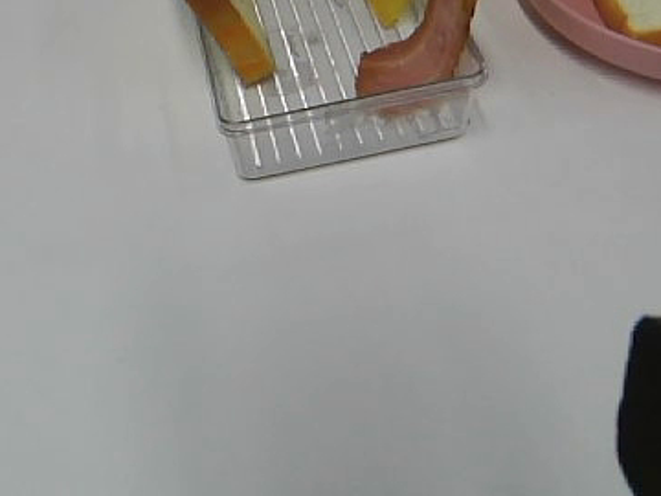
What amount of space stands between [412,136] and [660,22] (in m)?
0.142

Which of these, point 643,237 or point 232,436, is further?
point 643,237

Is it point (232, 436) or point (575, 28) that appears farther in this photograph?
point (575, 28)

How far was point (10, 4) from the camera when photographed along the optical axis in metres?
0.540

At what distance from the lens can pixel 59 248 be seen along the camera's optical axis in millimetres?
438

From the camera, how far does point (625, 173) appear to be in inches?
18.08

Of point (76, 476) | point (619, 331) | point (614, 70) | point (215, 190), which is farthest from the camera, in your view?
point (614, 70)

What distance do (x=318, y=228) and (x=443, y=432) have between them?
113 mm

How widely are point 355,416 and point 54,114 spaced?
9.36 inches

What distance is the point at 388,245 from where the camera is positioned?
437 mm

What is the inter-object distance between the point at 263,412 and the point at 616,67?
271mm

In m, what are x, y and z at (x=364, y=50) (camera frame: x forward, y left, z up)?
(0.511, -0.020, 0.112)

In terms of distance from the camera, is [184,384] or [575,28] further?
[575,28]

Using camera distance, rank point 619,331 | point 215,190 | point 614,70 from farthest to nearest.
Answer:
point 614,70, point 215,190, point 619,331

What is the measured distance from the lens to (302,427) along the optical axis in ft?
1.268

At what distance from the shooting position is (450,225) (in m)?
0.443

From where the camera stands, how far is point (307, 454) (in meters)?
0.380

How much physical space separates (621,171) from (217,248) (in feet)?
0.664

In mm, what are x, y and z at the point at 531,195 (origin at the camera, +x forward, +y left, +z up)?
(452, -98, 26)

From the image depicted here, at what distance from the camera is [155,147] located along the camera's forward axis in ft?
1.555

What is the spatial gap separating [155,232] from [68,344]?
0.069m

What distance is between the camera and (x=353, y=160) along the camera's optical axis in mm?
466

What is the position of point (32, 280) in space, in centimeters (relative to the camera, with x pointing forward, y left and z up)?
(42.9, 14.3, -1.6)
